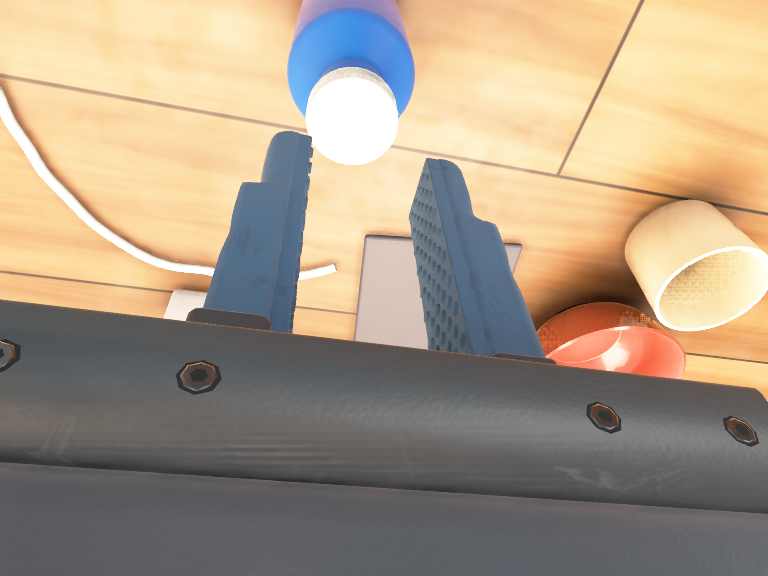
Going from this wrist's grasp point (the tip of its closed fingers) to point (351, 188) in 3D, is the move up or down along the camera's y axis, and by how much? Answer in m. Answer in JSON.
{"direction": "up", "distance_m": 0.031}

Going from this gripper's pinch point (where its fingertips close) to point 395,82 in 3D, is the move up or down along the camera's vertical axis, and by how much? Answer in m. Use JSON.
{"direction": "up", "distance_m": 0.048}

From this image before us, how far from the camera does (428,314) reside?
0.120m

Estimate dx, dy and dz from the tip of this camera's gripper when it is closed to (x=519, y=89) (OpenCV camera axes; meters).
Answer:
(0.082, -0.080, 0.145)

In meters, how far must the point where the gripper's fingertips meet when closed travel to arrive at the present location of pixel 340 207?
0.192

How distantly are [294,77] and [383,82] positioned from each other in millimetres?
45

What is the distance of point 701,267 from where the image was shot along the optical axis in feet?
1.225

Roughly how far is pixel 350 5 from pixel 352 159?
0.061 m

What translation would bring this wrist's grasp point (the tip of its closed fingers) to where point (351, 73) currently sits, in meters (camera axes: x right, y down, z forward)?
(-0.005, -0.039, 0.023)

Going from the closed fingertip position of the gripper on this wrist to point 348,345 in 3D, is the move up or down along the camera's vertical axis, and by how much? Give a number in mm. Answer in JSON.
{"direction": "down", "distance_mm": 39}

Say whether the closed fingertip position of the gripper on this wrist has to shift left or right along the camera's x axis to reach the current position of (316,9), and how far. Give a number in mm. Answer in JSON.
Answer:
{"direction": "left", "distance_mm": 21}

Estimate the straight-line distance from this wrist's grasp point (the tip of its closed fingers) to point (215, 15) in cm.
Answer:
17.1

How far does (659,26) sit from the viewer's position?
0.276 meters

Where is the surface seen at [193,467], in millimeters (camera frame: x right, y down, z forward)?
(-19, 18, 52)

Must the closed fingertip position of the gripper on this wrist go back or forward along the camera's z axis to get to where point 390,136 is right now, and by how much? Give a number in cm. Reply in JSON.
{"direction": "forward", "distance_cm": 3.5}

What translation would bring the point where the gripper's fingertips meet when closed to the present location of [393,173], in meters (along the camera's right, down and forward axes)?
(0.012, -0.039, 0.175)

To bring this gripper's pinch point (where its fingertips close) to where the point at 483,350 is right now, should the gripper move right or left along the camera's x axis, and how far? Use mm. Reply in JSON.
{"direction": "right", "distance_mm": 23}

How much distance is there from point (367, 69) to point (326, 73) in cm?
1.5

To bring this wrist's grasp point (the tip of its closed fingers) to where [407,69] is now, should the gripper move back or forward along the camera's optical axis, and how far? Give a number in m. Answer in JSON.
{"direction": "forward", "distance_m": 0.057}

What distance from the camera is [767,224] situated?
1.203ft
